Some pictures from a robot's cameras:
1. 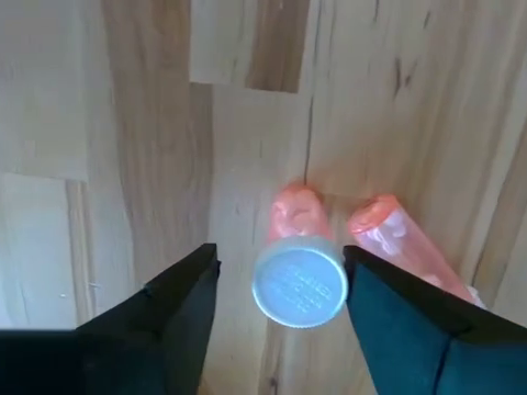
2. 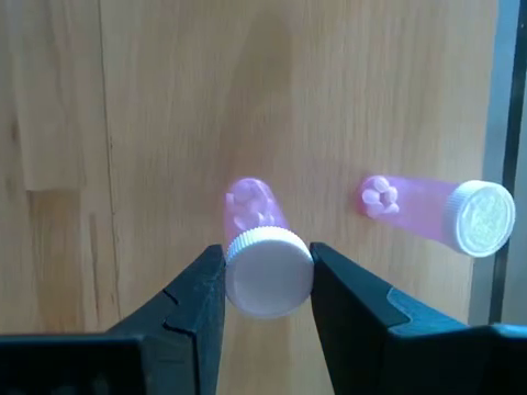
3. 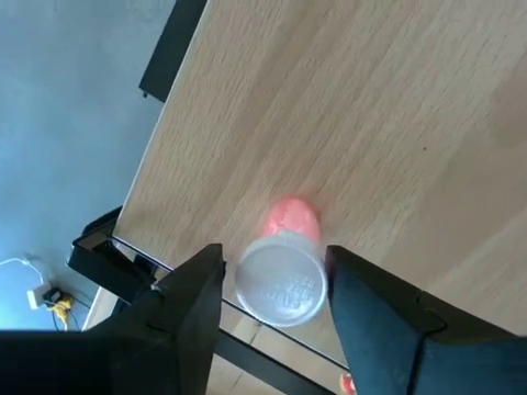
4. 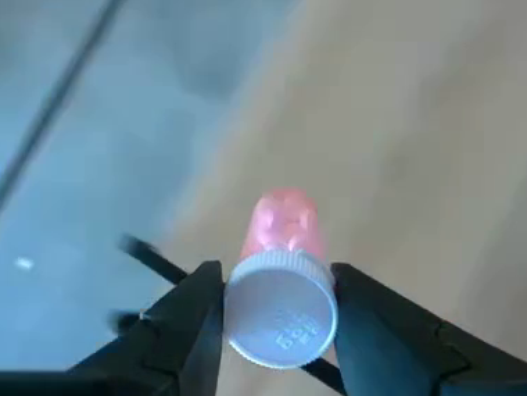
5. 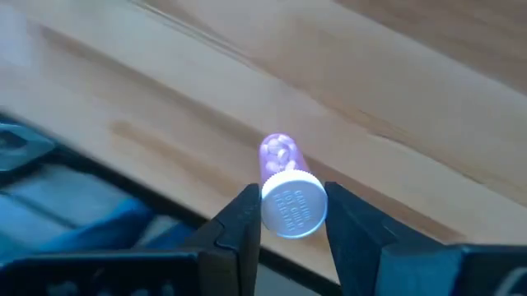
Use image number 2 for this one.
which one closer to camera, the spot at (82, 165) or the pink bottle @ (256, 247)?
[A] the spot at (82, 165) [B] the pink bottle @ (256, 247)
[B] the pink bottle @ (256, 247)

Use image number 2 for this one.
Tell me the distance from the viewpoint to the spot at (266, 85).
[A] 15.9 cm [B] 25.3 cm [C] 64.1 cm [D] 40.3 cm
[A] 15.9 cm

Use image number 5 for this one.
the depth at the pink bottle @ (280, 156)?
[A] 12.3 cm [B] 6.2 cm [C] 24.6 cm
[A] 12.3 cm

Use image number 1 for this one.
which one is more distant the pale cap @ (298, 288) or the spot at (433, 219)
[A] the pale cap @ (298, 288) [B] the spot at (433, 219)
[B] the spot at (433, 219)

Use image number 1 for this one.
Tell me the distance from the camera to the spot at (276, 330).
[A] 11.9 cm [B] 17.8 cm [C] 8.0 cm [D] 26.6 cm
[B] 17.8 cm

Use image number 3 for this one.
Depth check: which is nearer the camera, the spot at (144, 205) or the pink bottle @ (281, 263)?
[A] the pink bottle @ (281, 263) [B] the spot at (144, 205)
[A] the pink bottle @ (281, 263)

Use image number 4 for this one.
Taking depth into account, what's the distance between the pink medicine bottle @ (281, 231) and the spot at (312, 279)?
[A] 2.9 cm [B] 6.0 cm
[A] 2.9 cm

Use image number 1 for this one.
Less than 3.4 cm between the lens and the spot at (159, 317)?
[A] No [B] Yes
[A] No

